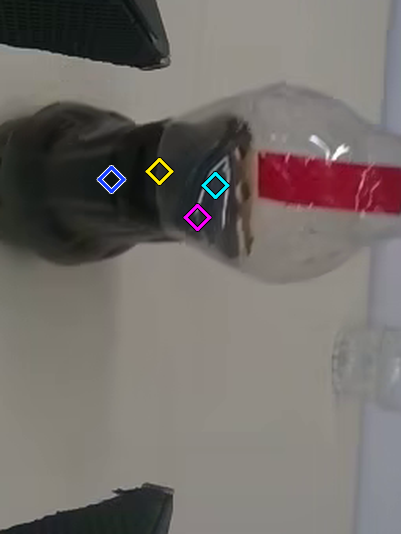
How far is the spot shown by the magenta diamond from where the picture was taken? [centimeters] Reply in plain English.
Roughly 17.0 cm from the viewpoint.
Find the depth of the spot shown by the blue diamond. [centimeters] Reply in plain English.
It's roughly 17.7 cm from the lens.
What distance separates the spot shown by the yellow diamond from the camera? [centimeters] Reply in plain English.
About 17.1 cm from the camera.
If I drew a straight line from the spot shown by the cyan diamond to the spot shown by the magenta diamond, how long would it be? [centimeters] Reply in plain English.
Best guess: 1.0 cm.
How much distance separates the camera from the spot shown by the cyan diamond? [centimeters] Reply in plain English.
The camera is 16.7 cm from the spot shown by the cyan diamond.
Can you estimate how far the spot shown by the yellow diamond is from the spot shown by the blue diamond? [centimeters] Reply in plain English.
Roughly 1.6 cm.
